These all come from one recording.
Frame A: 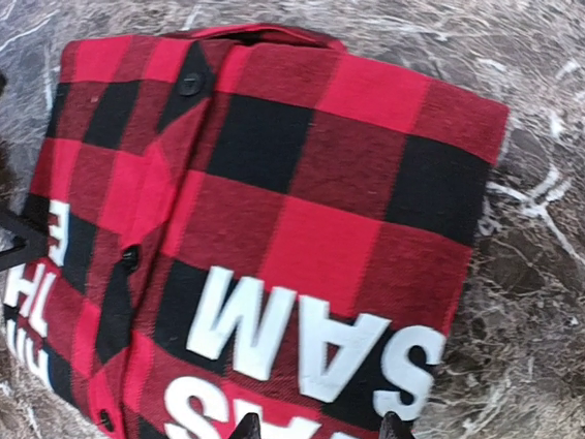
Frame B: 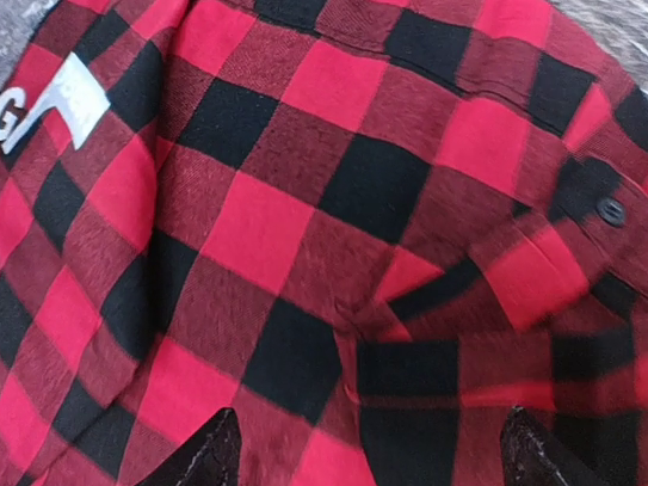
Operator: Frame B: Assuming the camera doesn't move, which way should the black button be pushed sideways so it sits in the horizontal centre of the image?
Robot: Left.
